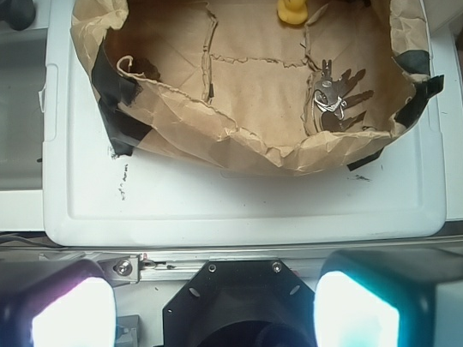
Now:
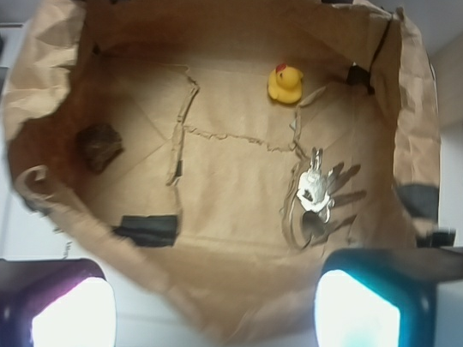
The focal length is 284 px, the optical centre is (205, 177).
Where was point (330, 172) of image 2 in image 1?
[340, 79]
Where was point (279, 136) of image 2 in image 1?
[293, 54]
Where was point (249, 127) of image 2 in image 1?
[266, 49]
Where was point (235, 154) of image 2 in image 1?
[256, 74]
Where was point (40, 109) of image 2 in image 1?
[113, 24]
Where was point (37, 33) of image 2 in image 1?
out of view
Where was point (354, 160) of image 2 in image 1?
[359, 66]
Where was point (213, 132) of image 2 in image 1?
[235, 57]
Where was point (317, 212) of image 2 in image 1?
[333, 111]
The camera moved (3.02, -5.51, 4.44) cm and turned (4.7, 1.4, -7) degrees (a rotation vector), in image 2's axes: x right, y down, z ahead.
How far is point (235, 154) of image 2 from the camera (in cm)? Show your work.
Match in image 1: (256, 74)
Lens distortion: small
Without the rotation = (256, 74) rotated by (-4.7, -1.4, 7) degrees = (258, 106)
Shift in y = 106 - 154 = -48 px
Pixels from centre = 106 - 177 = -71 px
Depth = (focal length * move down - pixels from centre * move ahead) / shift = (284 * (-5.51) - (-71) * 4.44) / (-48) = (-1564.84 - (-315.24)) / (-48) = -1249.6 / (-48) = 26.0 cm
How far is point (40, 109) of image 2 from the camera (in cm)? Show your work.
Match in image 1: (113, 24)
Lens distortion: too large to triangulate
Depth by eye ≈ 13.6 cm
